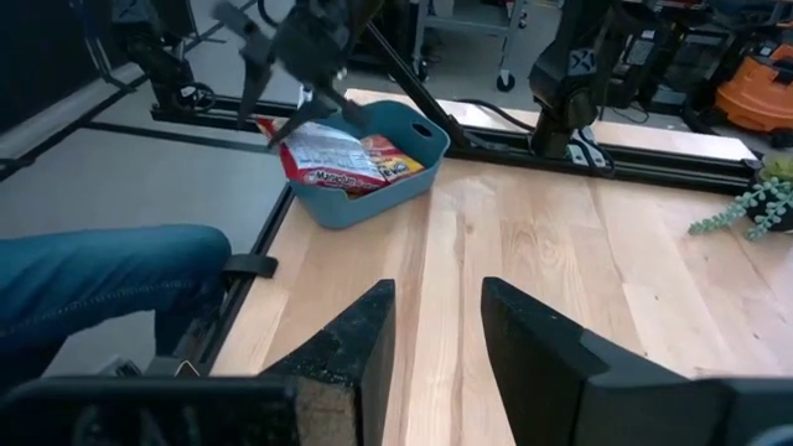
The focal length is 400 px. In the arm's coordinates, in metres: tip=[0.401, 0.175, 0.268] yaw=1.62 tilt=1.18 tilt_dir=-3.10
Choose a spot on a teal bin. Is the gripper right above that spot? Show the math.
Teal bin: pixel (409, 174)
Where the gripper would land: below the picture
Offset right in the picture ≈ 0.007 m
Offset up in the picture ≈ 0.355 m
Picture right, in the arm's axes = (cos(yaw), sin(yaw)) = (cos(1.62), sin(1.62)) = (-0.049, 0.999)
Picture up, in the arm's axes = (-sin(yaw), cos(yaw)) = (-0.999, -0.049)
Move = offset right × picture right + offset up × picture up = 0.007 × (-0.049, 0.999) + 0.355 × (-0.999, -0.049) = (-0.355, -0.010) m
Goal = tip + move = (0.401, 0.175) + (-0.355, -0.010) = (0.046, 0.165) m
Length of the move = √((-0.355)² + (-0.010)²) = 0.355 m
Lined up (within 0.02 m)? 0.355 ≥ 0.02, so no
